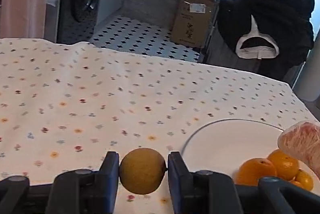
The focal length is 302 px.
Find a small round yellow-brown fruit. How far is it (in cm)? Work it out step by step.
Position in the image: (142, 172)
Opposite edges: (140, 194), (144, 147)
Apparent span = √((144 - 140)² + (194 - 147)²) = 47 px
True span ≈ 2.3 cm
Depth = focal length × true span / apparent span = 302 × 2.3 / 47 = 14.8 cm
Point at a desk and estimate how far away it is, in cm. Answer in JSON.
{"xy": [27, 93], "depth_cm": 35.0}
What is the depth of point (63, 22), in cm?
164.2
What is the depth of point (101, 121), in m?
0.34
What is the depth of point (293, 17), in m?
1.08
